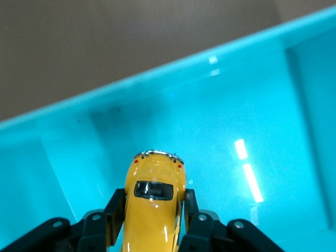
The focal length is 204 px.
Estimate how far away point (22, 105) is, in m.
0.225
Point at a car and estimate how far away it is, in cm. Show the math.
Location: (154, 202)
Edge pixels: (125, 200), (181, 204)
Apparent span = √((181 − 125)² + (204 − 200)²) = 56 px
Real span ≈ 3.9 cm
Depth = focal length × real span / apparent span = 204 × 3.9 / 56 = 14.2 cm
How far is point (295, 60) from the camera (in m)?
0.211
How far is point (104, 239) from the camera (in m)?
0.091
